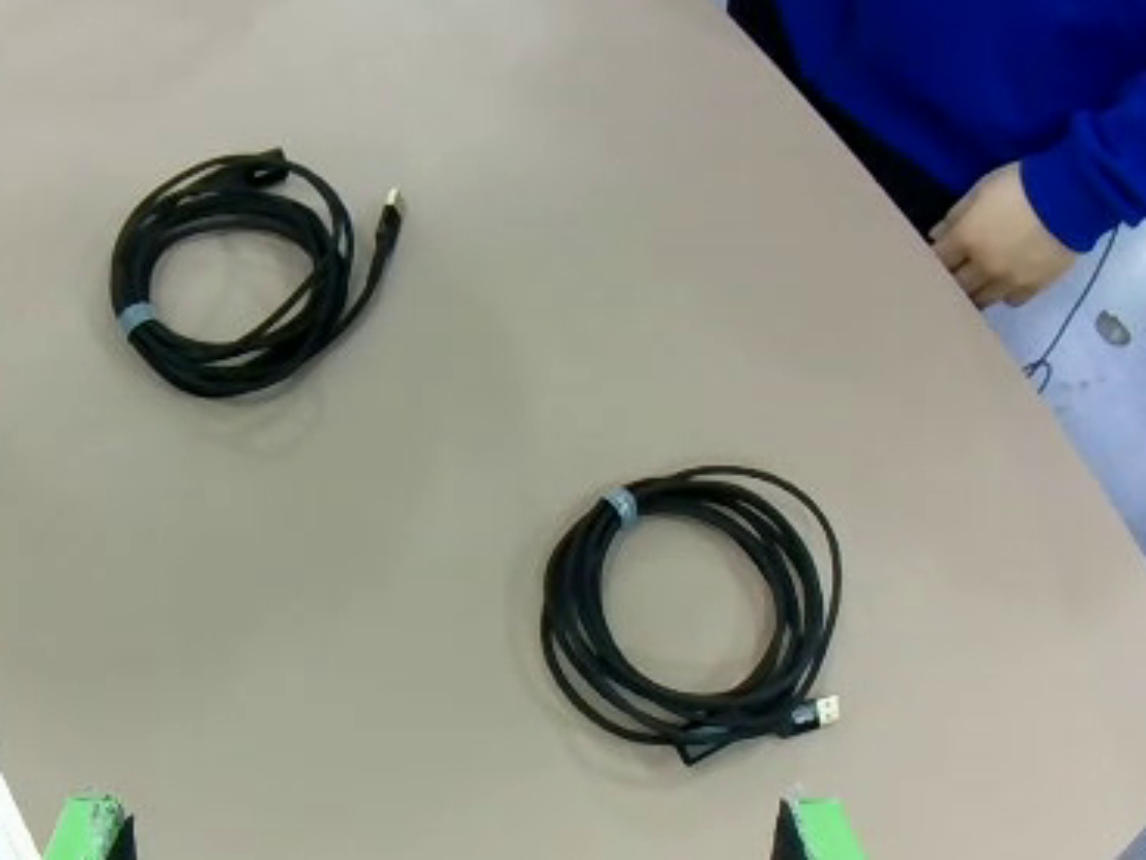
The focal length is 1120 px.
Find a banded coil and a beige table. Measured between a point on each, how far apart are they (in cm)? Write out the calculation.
Banded coil: at (315, 253), depth ~ 56.2 cm
Beige table: at (35, 38), depth ~ 61.4 cm
Gap in the image plane ~ 24.3 cm
Depth gap = 61.4 - 56.2 = 5.2 cm
Distance = sqrt(gap in the image plane**2 + depth gap**2) = sqrt(24.3**2 + 5.2**2) = 24.9 cm
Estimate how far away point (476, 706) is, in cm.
49.6
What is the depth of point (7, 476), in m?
0.511
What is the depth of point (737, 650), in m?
0.519
